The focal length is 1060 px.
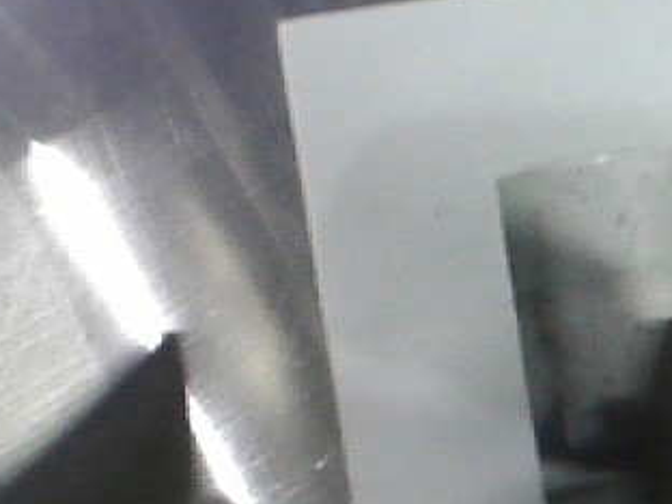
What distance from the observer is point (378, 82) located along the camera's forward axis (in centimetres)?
11.9

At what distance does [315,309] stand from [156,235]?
0.031 metres

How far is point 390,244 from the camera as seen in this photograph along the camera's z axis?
120mm

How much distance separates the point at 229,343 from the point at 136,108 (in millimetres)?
45

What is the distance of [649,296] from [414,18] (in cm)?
4.3

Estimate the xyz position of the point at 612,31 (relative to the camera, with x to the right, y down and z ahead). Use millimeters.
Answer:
(32, -25, 119)

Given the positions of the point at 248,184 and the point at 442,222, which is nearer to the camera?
the point at 442,222

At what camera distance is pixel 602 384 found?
0.421 ft

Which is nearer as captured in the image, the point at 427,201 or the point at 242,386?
the point at 427,201

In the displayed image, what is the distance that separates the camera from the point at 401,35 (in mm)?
120

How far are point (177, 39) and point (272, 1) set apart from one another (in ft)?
0.060

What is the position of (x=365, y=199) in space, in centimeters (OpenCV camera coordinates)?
(0.3, -0.6, 12.0)

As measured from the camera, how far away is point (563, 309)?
0.421 feet

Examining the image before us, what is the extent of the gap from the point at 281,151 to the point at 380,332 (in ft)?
0.250

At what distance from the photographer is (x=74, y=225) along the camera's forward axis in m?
0.195

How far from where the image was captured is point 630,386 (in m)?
0.127

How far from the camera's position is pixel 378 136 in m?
0.119

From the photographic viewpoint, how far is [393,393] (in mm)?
122

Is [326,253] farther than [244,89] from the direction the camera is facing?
No

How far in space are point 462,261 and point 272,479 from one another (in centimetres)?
6.3

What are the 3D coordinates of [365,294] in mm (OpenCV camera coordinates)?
(3, 5, 121)
